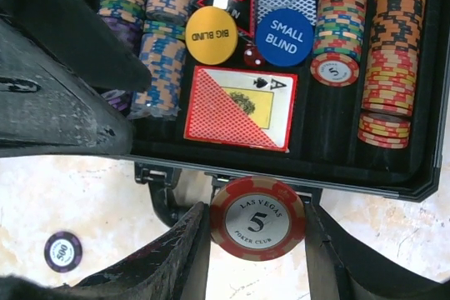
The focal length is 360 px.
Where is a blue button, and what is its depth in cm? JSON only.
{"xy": [285, 32], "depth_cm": 30.0}
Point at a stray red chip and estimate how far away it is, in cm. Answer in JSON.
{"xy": [257, 215], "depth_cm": 14.5}
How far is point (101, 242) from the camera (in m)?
0.35
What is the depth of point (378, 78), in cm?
27.7
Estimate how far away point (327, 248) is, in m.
0.10
